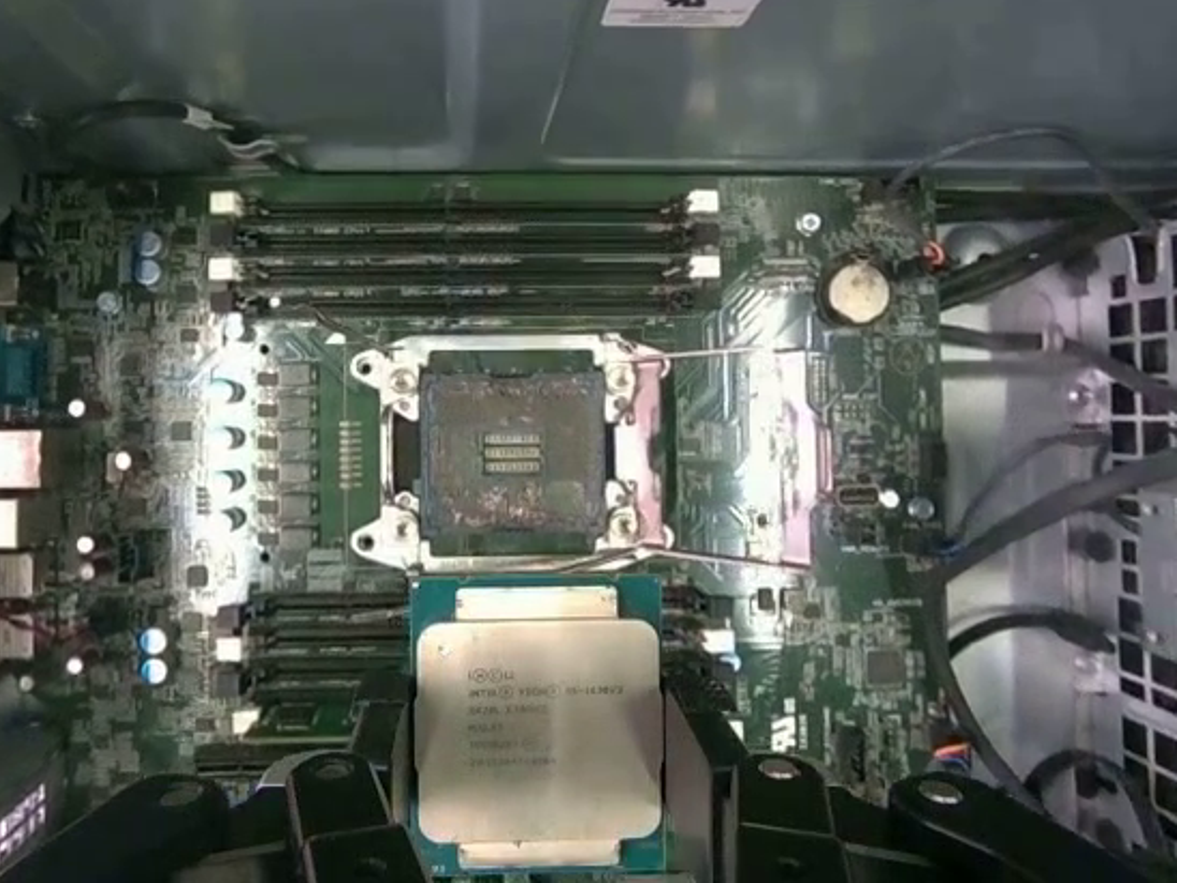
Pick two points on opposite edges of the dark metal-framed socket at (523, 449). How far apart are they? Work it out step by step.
True size ≈ 8.7 cm
Edges: (381, 453), (649, 447)
Size in pixels = √((649 - 381)² + (453 - 447)²) = 268 px
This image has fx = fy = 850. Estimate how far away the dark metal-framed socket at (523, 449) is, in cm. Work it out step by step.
Distance = focal length · true size / size in pixels = 850 · 8.7 / 268 = 27.6 cm
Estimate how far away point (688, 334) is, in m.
0.281
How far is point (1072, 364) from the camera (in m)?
0.297
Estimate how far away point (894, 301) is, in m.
0.284
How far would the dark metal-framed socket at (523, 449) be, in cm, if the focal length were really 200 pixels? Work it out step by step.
Distance = focal length · true size / size in pixels = 200 · 8.7 / 268 = 6.5 cm
